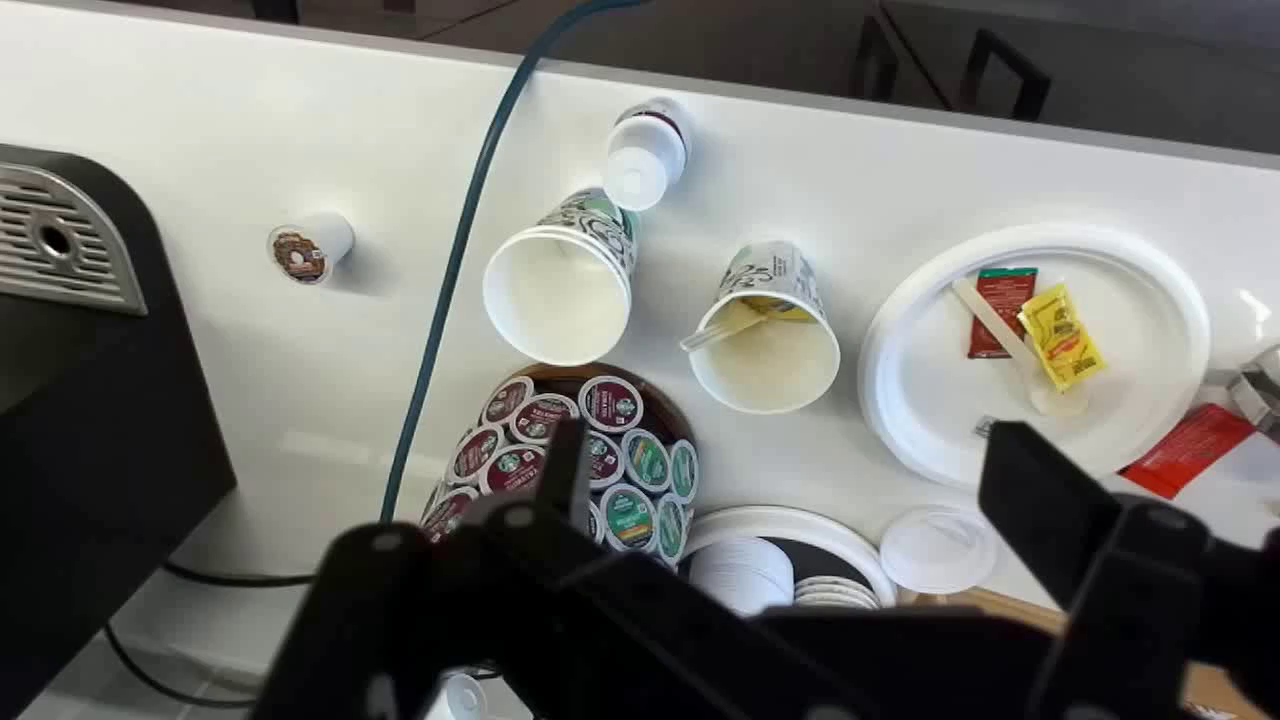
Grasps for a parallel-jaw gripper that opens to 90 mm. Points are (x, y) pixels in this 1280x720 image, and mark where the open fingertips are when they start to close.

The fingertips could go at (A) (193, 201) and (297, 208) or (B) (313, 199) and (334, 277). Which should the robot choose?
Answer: B

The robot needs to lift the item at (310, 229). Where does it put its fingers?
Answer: [[285, 202], [351, 276]]

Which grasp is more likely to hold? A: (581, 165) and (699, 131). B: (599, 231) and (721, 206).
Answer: A

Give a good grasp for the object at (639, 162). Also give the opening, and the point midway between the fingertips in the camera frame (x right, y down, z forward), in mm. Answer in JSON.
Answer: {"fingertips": [[595, 127], [689, 182]], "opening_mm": 63, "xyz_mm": [-1, -122, 430]}

